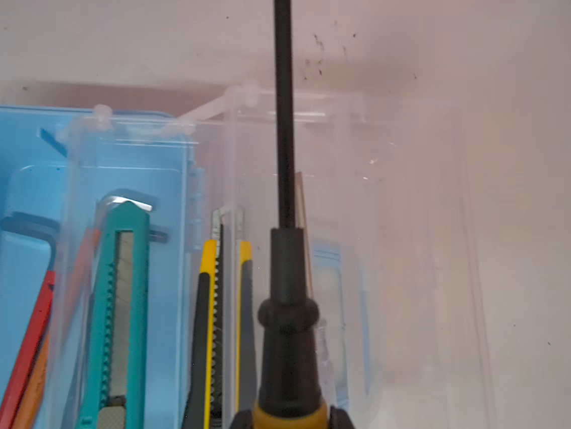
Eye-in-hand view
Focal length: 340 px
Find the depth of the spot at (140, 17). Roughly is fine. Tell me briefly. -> Approximately 32 centimetres.
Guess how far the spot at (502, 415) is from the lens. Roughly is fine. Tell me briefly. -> Roughly 28 centimetres.
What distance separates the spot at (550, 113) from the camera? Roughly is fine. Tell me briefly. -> About 36 centimetres.
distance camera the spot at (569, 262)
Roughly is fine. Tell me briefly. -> It's 32 centimetres away.
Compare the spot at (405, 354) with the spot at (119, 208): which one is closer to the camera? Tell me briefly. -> The spot at (119, 208).
